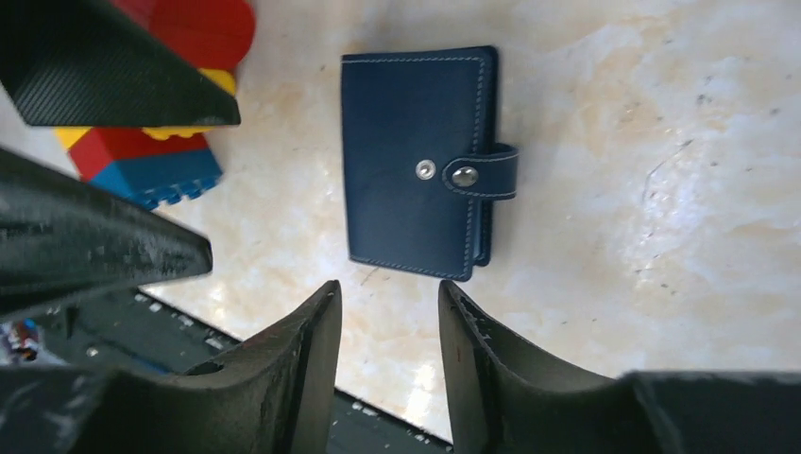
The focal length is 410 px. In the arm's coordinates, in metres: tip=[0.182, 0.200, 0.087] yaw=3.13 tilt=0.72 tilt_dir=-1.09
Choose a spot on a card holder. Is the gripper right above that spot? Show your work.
Card holder: at (429, 170)
Going straight down, the gripper lands at: (435, 246)
Offset right in the picture ≈ -0.004 m
Offset up in the picture ≈ 0.037 m
Picture right, in the arm's axes = (cos(yaw), sin(yaw)) = (cos(3.13), sin(3.13)) = (-1.000, 0.012)
Picture up, in the arm's axes = (-sin(yaw), cos(yaw)) = (-0.012, -1.000)
Move = offset right · picture right + offset up · picture up = -0.004 · (-1.000, 0.012) + 0.037 · (-0.012, -1.000) = (0.004, -0.037) m
Target = tip + move = (0.182, 0.200) + (0.004, -0.037) = (0.186, 0.163) m
Distance to move = √(0.004² + (-0.037)²) = 0.037 m
Lined up (within 0.02 m)? 0.037 ≥ 0.02, so no
